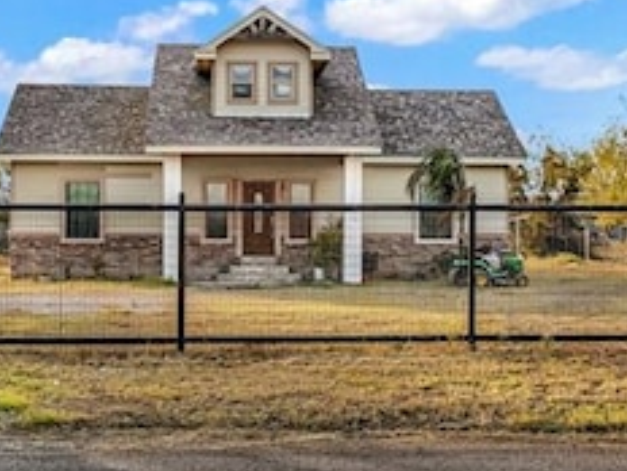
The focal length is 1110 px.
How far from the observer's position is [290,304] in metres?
17.1

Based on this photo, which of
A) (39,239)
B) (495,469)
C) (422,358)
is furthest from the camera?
(39,239)

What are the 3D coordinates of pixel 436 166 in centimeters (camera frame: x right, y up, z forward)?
(276, 156, 2528)

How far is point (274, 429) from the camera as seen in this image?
24.8ft

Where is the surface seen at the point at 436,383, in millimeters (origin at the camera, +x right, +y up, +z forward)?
(1010, -1215, 9297)

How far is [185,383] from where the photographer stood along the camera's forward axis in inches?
361

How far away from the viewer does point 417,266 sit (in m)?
25.4

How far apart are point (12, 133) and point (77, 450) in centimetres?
1960

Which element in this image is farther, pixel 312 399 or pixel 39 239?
pixel 39 239

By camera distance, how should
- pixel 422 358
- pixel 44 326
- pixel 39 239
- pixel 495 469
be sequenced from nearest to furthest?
1. pixel 495 469
2. pixel 422 358
3. pixel 44 326
4. pixel 39 239

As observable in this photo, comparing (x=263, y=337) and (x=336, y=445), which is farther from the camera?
(x=263, y=337)

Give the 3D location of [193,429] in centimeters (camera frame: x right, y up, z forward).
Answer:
(-81, -130, 751)

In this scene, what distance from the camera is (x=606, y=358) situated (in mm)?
10837

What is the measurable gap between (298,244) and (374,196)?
2658 millimetres

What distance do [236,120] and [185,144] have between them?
1.75 m

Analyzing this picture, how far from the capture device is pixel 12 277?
23.6 metres

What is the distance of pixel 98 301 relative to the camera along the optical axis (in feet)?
56.3

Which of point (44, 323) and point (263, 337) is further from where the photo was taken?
point (44, 323)

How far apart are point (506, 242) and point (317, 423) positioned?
2009 centimetres

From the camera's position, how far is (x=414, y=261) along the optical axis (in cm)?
2547

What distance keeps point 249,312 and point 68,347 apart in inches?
181

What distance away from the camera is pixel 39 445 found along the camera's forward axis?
7045 millimetres

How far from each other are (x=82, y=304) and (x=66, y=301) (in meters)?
0.50
